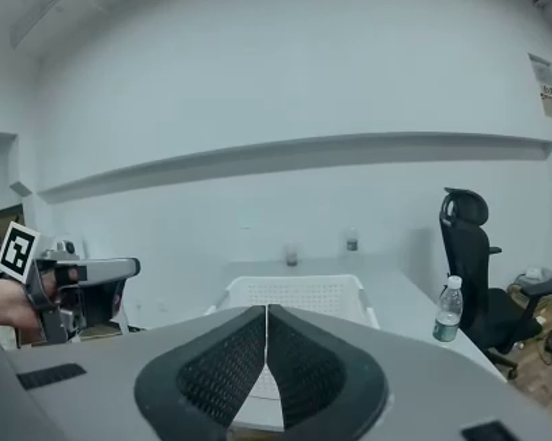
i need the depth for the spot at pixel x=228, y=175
130 cm.

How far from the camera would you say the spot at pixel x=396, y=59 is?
93 cm.

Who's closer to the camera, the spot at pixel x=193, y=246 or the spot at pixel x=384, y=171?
The spot at pixel x=384, y=171.

